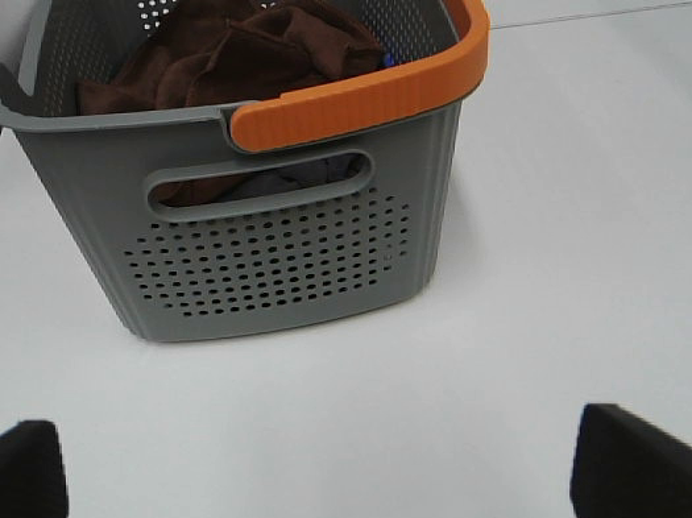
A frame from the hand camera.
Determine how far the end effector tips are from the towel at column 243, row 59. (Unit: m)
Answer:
About 0.41 metres straight-line.
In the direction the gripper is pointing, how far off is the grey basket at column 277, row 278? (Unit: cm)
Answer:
Looks like 28 centimetres.
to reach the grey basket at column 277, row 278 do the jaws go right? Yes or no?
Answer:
no
